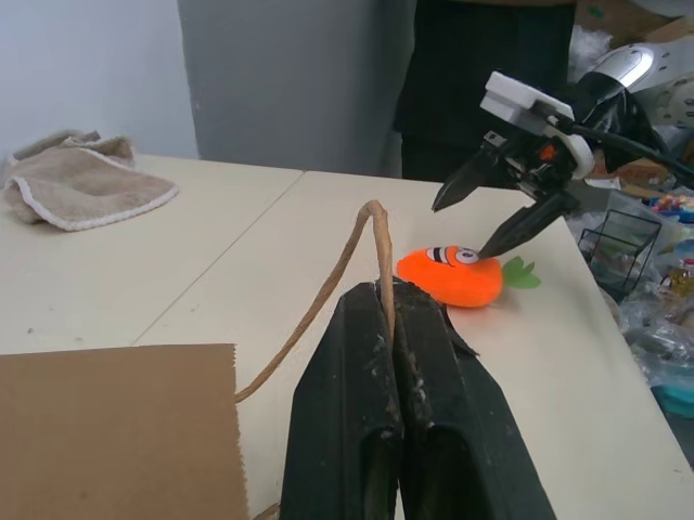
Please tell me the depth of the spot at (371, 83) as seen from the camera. About 91.6 cm.
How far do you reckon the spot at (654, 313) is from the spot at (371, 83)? About 105.1 cm.
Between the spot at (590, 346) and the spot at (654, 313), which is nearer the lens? The spot at (590, 346).
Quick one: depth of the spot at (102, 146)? About 63.4 cm.
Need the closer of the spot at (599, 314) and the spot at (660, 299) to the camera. The spot at (599, 314).
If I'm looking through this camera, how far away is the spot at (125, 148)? About 66.4 cm.
